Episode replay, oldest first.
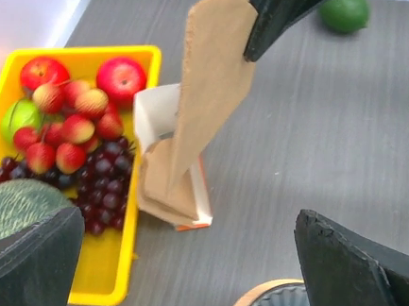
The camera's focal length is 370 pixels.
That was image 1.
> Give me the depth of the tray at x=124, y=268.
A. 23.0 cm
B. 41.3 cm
B
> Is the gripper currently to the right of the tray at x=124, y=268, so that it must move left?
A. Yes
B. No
A
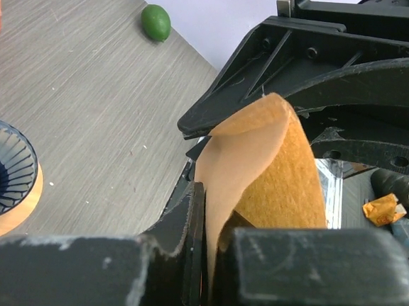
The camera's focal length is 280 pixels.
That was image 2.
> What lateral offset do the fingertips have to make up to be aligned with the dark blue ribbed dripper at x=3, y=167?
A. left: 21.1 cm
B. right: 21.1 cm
A
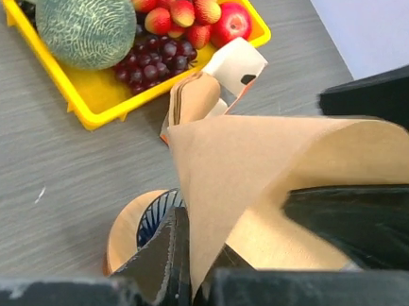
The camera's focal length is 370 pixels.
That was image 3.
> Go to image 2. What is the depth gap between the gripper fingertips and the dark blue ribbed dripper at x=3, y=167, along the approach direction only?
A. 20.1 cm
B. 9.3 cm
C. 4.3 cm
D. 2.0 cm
B
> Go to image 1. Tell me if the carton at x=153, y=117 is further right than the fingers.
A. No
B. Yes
A
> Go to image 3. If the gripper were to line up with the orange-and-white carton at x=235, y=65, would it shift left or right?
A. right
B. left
A
